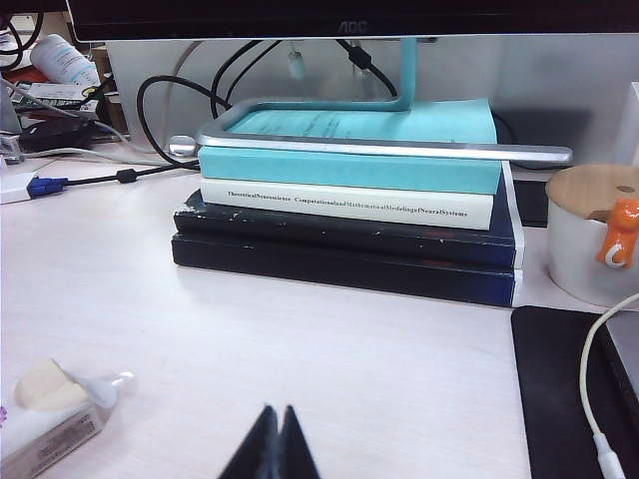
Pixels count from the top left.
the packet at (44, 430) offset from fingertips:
left: 13.9cm, down: 12.8cm, forward: 8.5cm
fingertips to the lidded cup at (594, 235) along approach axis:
20.6cm
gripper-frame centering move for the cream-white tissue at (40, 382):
left: 15.6cm, down: 12.5cm
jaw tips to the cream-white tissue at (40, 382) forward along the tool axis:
11.3cm
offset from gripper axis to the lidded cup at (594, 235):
right: 18.7cm, down: 7.8cm
